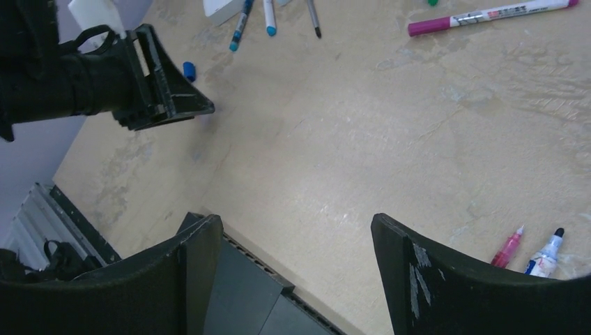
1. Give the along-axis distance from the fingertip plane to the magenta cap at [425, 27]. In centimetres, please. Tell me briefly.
The axial distance from the jaws to the magenta cap at [425, 27] is 24.0 cm.
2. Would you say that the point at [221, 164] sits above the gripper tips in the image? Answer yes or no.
Yes.
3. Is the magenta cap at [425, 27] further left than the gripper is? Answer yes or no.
no
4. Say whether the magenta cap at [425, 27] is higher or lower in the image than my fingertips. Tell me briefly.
The magenta cap at [425, 27] is higher in the image.
